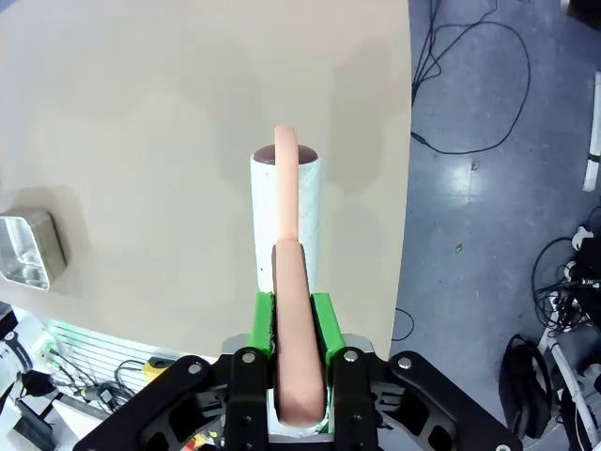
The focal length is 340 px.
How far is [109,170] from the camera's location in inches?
15.37

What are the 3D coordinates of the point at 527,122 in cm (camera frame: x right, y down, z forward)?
(84.9, -40.7, 104.1)

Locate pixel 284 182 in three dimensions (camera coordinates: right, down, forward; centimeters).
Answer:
(-0.9, -2.5, 17.8)

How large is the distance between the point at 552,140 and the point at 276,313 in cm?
139.0

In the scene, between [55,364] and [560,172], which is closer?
[55,364]

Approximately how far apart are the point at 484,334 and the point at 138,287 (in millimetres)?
1542

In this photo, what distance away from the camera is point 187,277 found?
43.2cm

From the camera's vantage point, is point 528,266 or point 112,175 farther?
point 528,266

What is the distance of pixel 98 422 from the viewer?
94.5 centimetres

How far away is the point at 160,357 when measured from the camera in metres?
0.732

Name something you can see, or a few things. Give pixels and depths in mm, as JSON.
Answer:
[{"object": "white roll", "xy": [265, 209], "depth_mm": 201}, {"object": "pan", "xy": [28, 248], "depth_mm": 486}]

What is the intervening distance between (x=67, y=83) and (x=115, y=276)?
0.291 metres

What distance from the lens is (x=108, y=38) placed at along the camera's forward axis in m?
0.321

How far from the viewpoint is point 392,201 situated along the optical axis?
13.68 inches

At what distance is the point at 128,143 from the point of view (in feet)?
1.219

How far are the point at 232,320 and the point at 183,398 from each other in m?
0.370

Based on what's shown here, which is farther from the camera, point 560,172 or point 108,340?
point 560,172

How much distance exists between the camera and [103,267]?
1.500ft
